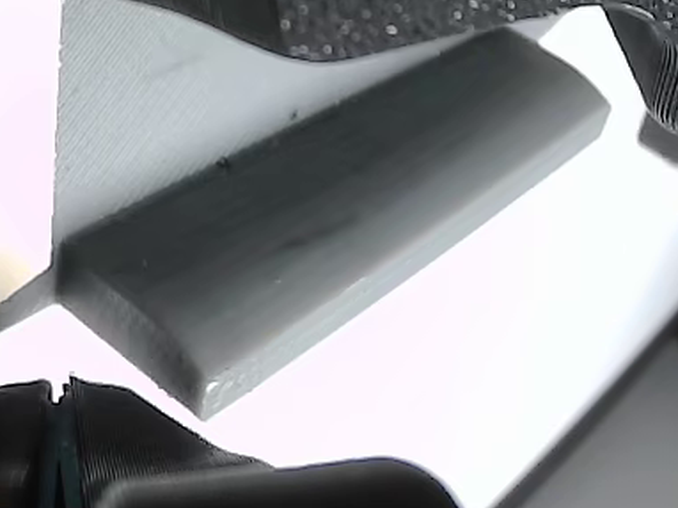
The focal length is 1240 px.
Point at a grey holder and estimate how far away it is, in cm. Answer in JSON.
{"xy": [329, 230], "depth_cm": 13.2}
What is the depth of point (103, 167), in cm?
12.1
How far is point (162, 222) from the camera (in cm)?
12.7
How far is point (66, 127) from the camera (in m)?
0.11
